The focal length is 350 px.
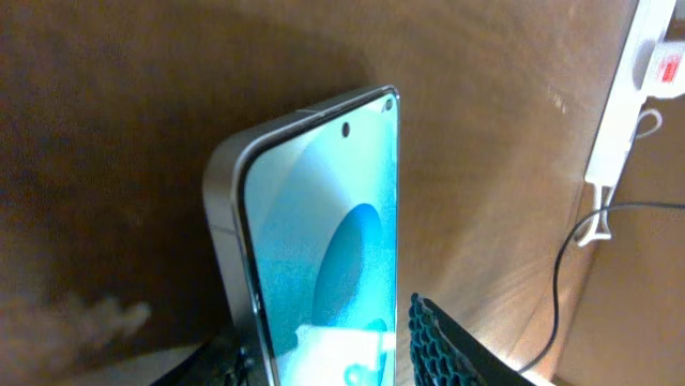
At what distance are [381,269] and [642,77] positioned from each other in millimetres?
412

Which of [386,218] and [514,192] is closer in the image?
[386,218]

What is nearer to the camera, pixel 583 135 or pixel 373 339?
pixel 373 339

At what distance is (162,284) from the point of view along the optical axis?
0.078 metres

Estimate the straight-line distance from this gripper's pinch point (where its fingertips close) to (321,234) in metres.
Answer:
0.026

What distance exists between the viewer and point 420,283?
0.169 metres

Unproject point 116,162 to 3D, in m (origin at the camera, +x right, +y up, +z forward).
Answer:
(-0.043, 0.006, 0.066)

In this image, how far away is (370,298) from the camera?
112 millimetres

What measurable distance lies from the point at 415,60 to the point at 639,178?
2.767 ft

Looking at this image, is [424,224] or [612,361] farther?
[612,361]

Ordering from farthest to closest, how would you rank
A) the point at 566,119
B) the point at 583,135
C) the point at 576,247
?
the point at 576,247, the point at 583,135, the point at 566,119

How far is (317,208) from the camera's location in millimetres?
82

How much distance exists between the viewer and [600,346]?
770 mm

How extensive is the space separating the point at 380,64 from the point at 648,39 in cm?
40.6

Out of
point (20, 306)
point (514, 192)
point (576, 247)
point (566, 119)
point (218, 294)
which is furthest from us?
point (576, 247)

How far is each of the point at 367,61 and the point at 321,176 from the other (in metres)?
0.045

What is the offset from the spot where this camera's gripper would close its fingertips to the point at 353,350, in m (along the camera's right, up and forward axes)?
(0.004, -0.016, 0.014)

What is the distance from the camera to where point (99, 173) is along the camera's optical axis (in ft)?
0.210

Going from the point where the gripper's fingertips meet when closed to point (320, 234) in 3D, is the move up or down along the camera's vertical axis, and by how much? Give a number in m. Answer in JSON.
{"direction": "up", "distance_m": 0.024}

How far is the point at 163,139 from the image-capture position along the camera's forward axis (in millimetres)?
70

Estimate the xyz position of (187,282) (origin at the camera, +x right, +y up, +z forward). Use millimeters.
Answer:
(-37, -21, 82)

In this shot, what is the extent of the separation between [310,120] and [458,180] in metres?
0.113

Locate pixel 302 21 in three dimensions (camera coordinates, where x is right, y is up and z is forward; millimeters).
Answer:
(-10, 43, 86)

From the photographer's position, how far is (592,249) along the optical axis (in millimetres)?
665

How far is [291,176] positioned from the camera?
0.072 metres

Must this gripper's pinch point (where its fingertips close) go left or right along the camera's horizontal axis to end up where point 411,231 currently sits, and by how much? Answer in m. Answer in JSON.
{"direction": "right", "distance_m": 0.030}
